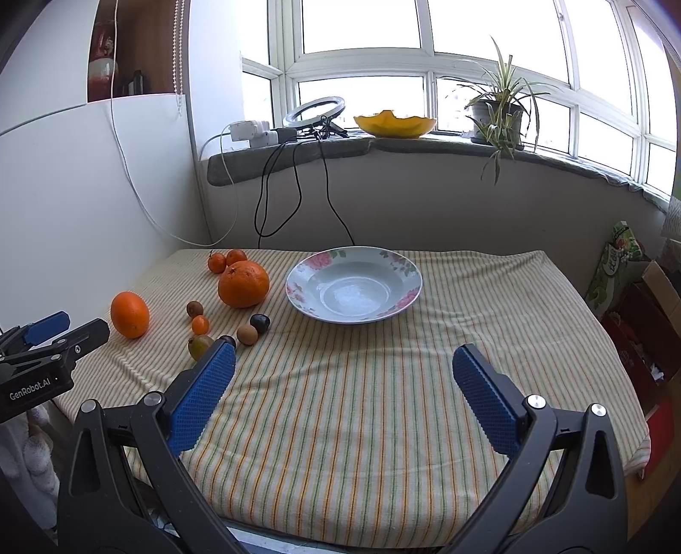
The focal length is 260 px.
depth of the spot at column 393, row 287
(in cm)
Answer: Approximately 35.7 cm
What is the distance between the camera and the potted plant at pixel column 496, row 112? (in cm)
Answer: Approximately 36.7 cm
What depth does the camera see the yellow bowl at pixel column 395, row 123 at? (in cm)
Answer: Approximately 46.9 cm
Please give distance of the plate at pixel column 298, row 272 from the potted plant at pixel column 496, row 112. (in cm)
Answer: Approximately 47.3 cm
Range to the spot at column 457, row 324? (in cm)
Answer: Approximately 29.2 cm
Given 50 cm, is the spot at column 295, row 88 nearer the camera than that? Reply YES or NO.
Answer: NO
